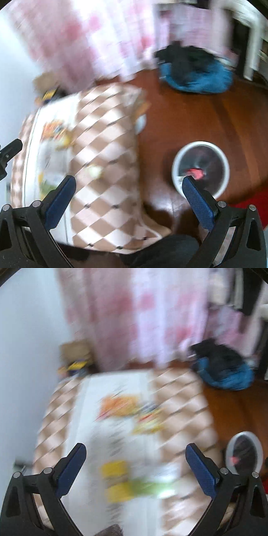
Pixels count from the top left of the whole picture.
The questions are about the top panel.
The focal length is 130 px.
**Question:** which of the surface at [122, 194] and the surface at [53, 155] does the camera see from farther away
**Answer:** The surface at [53, 155], I'd say.

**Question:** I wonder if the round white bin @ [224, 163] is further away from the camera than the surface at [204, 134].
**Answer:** no

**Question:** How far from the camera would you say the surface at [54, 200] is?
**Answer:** 2.5 in, roughly.

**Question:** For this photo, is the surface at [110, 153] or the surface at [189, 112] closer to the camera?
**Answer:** It looks like the surface at [110, 153] is nearer.

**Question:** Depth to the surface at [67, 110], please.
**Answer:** Around 17.7 in.

